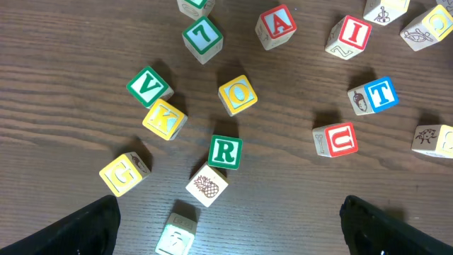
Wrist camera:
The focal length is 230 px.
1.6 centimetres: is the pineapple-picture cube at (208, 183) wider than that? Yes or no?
yes

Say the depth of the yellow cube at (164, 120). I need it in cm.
In camera coordinates, the yellow cube at (164, 120) has a depth of 21.7 centimetres.

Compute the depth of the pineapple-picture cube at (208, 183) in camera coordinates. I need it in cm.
The pineapple-picture cube at (208, 183) is at a depth of 21.8 centimetres.

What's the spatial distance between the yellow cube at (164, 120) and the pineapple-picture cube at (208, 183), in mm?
The estimated distance from the pineapple-picture cube at (208, 183) to the yellow cube at (164, 120) is 73 millimetres.

